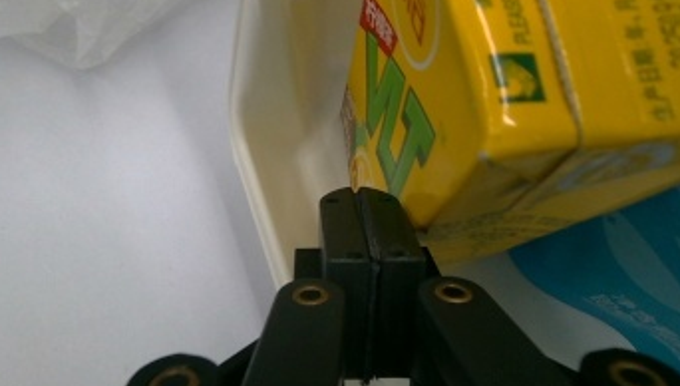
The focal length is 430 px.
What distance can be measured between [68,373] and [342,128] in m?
0.126

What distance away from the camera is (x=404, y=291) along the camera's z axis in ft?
0.249

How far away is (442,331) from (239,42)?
0.085 m

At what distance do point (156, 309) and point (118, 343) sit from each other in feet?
0.052

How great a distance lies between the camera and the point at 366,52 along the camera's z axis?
9.1cm

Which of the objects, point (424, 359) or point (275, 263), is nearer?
point (424, 359)

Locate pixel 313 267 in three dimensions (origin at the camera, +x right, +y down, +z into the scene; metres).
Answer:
(-0.006, 0.015, 0.088)

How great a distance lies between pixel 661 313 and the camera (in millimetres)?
115

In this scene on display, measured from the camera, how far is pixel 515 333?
0.204 feet

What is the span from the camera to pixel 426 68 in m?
0.061

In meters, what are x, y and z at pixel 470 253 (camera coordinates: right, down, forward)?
(0.034, 0.016, 0.116)

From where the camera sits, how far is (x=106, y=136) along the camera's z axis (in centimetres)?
16.1

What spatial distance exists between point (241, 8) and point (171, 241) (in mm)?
88

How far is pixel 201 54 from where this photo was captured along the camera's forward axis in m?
0.174

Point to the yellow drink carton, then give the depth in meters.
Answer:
[496, 72], 0.058 meters

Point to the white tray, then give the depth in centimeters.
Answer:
(271, 144), 14.6 centimeters

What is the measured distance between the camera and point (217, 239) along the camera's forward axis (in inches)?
6.05

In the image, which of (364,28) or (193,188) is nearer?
(364,28)
